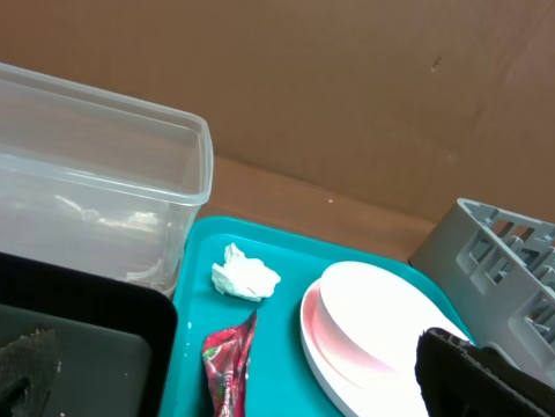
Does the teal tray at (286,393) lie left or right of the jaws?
right

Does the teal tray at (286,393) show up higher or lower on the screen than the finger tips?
lower

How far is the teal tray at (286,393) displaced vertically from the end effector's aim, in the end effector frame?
172 mm down

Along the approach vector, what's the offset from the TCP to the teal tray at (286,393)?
119 mm

